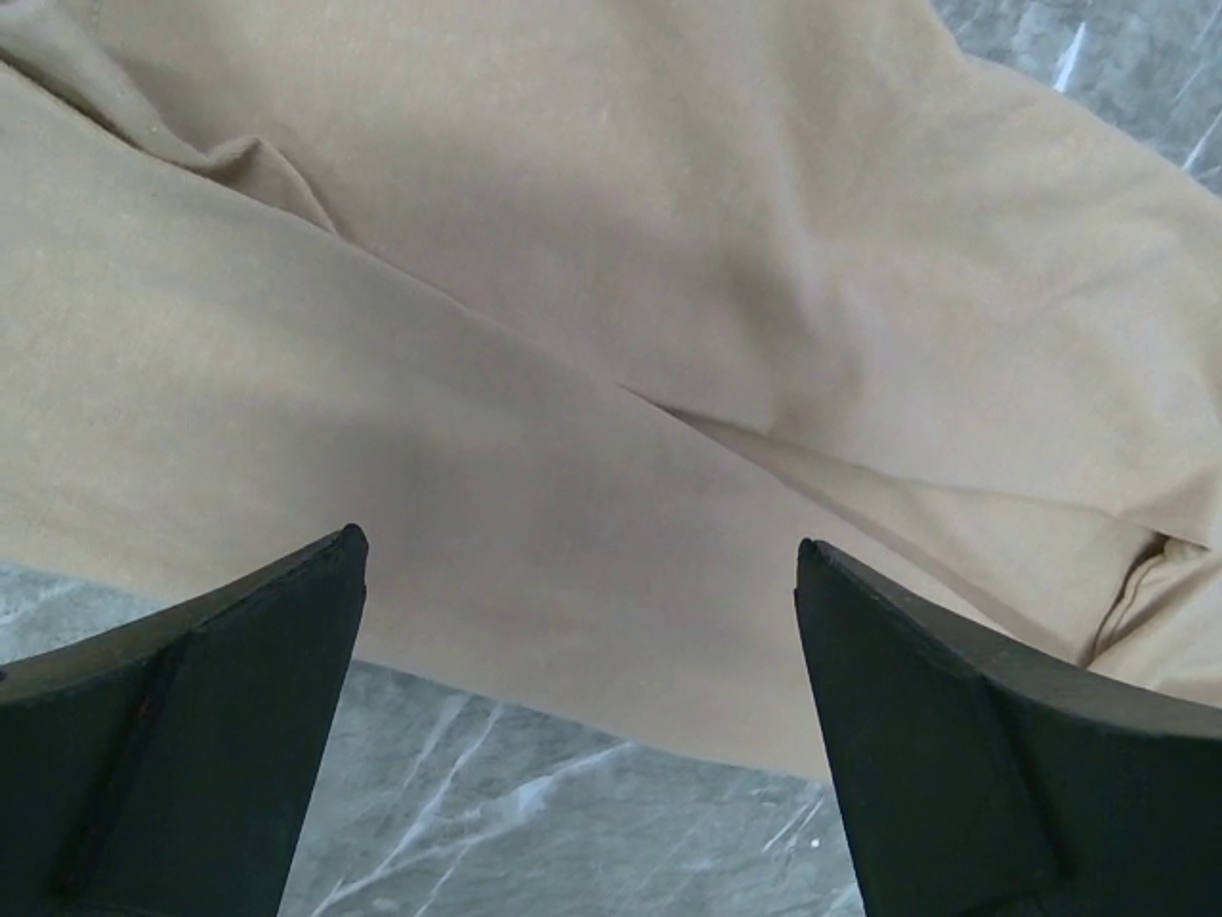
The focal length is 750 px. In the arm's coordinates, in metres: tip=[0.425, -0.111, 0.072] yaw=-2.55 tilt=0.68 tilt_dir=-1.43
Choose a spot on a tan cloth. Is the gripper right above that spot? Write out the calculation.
Tan cloth: at (791, 272)
Spot straight below the gripper: (516, 472)
Offset right in the picture ≈ 0.078 m
Offset up in the picture ≈ 0.052 m
Picture right, in the arm's axes = (cos(yaw), sin(yaw)) = (cos(-2.55), sin(-2.55)) = (-0.830, -0.558)
Picture up, in the arm's axes = (-sin(yaw), cos(yaw)) = (0.558, -0.830)
Move = offset right × picture right + offset up × picture up = 0.078 × (-0.830, -0.558) + 0.052 × (0.558, -0.830) = (-0.036, -0.087) m
Goal = tip + move = (0.425, -0.111) + (-0.036, -0.087) = (0.389, -0.198) m
Length of the move = √((-0.036)² + (-0.087)²) = 0.094 m
Lined up (within 0.02 m)? 0.094 ≥ 0.02, so no
